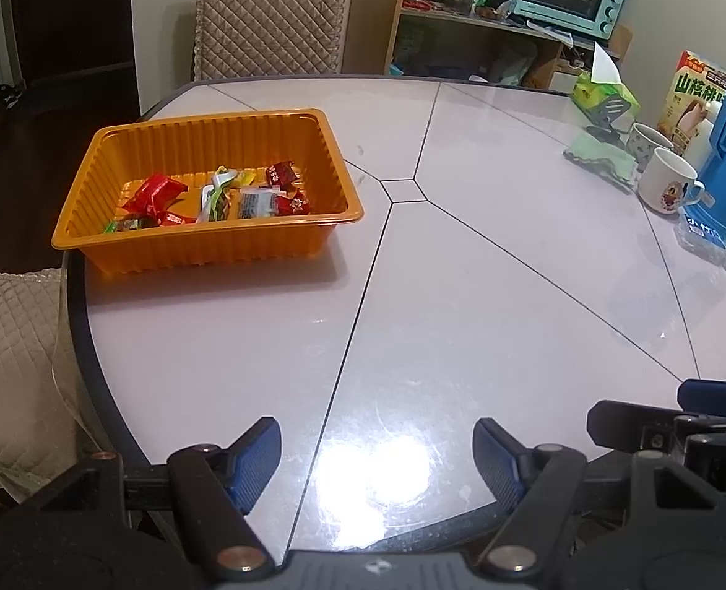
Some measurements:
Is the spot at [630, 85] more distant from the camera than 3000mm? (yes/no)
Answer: no
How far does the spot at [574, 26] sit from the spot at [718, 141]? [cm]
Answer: approx. 102.0cm
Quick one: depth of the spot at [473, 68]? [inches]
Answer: approx. 62.2in
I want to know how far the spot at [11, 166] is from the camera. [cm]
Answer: approx. 169.9cm
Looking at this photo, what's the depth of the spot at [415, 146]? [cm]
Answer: approx. 62.5cm
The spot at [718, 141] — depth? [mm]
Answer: approx. 547mm
